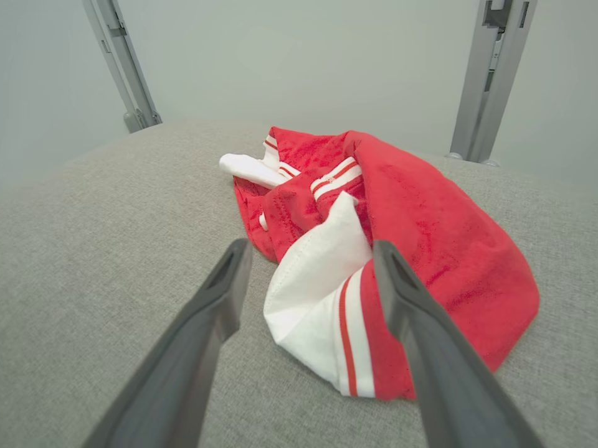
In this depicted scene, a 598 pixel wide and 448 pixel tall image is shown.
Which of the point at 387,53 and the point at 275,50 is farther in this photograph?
the point at 275,50

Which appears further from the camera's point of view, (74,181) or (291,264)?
(74,181)

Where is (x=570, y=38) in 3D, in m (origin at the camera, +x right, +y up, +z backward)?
(0.401, 0.273, -0.431)

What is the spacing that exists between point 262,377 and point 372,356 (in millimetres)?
65

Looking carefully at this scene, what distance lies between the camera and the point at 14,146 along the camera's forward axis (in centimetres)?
79.1

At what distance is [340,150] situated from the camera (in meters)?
0.27

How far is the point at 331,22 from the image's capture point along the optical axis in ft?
1.97

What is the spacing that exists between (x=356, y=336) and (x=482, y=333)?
6.6 centimetres

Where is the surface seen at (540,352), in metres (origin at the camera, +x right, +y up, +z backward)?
(0.130, -0.069, -0.161)

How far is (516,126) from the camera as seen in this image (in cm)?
53.2

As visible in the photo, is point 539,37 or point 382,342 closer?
point 382,342

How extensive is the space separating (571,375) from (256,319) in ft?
0.57

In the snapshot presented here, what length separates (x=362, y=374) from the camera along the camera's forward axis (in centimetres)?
14.6

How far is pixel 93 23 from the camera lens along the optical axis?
0.87 m

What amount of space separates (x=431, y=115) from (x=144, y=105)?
932 millimetres

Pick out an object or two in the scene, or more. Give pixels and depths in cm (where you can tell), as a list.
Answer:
- garment (426, 236): 16.7 cm
- white striped band (321, 292)

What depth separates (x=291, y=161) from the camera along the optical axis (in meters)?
0.30

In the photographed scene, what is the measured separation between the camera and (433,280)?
160 millimetres
